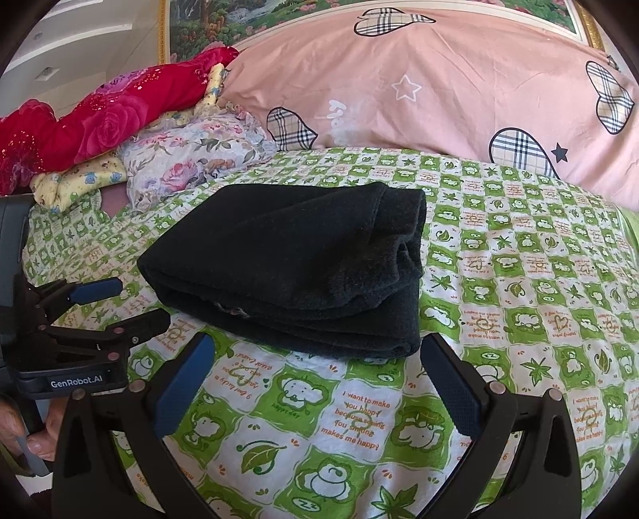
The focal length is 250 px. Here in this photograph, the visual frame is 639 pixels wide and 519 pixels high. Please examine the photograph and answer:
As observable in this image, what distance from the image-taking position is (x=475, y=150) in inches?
15.10

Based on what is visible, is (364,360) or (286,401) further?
(364,360)

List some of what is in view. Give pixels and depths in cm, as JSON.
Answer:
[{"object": "pants", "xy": [287, 255], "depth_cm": 17.0}, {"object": "pink pillow", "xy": [439, 80], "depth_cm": 33.8}]

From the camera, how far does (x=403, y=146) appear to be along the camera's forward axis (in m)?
0.444

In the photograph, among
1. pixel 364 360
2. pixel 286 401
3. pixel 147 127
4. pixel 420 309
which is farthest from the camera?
pixel 147 127

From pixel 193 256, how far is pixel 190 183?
0.457 meters

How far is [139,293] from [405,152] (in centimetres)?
49.8

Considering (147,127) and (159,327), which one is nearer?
(159,327)

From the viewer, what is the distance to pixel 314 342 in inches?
6.23

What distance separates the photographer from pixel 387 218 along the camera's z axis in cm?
16.1

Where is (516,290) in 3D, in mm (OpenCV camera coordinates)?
(193, 27, 178)

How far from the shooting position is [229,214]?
0.698 ft

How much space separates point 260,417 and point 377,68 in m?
0.577

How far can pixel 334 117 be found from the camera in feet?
1.575

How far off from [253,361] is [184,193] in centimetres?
47.4

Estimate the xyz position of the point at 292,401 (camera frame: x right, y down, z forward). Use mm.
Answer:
(-15, 86, 134)

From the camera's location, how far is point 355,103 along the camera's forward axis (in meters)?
0.443

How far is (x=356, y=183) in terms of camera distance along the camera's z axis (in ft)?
1.290
